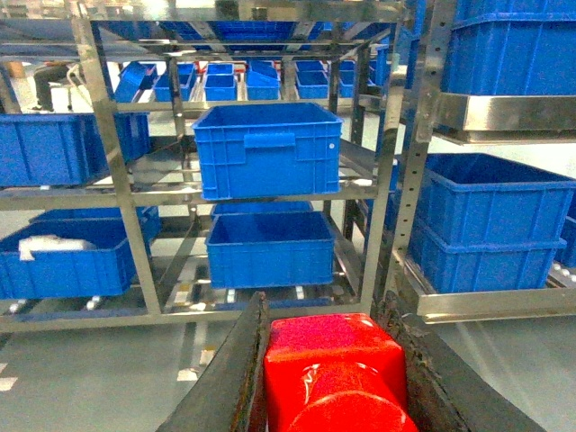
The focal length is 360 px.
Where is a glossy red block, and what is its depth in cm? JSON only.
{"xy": [334, 369], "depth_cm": 7.4}
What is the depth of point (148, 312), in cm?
111.1
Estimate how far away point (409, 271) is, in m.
1.154
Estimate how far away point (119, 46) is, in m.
1.031
